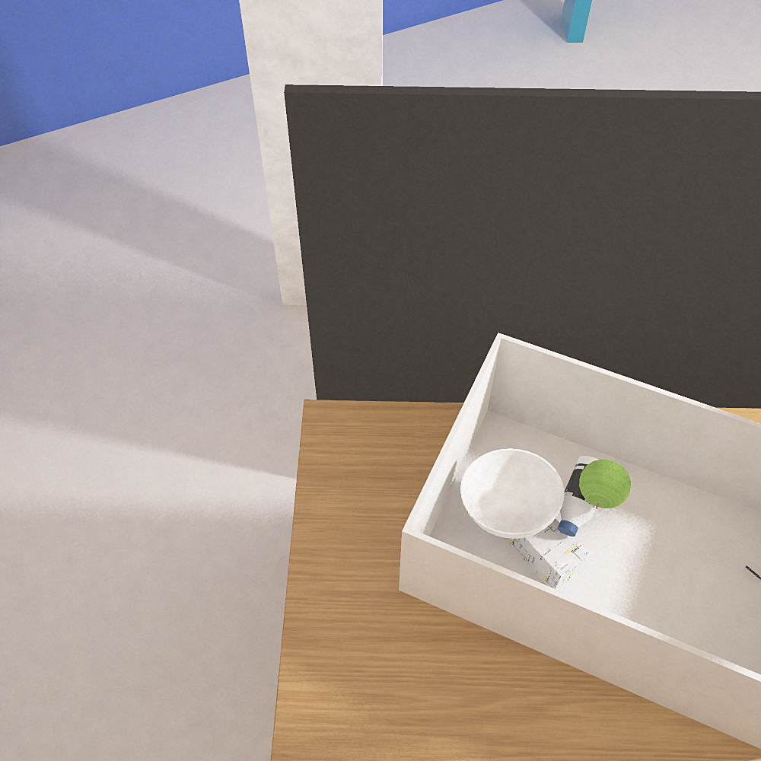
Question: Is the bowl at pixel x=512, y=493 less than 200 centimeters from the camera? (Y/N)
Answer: Y

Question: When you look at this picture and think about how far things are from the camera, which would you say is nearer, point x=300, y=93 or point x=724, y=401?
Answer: point x=300, y=93

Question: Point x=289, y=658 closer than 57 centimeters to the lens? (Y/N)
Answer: N

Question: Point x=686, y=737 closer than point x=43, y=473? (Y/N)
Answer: Y

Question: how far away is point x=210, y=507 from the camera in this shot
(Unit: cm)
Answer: 226

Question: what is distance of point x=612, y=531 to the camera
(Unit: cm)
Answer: 141

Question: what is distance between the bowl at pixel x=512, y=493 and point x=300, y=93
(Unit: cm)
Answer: 73

